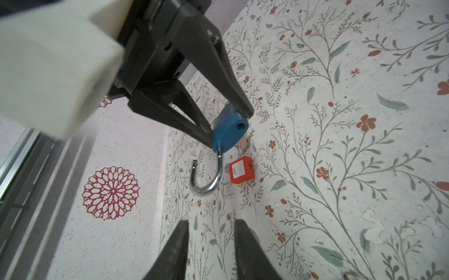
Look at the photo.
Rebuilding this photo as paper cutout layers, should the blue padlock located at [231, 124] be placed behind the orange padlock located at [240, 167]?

no

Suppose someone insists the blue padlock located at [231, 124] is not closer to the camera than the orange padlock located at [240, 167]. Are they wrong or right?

wrong

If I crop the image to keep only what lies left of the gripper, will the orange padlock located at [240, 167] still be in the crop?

no

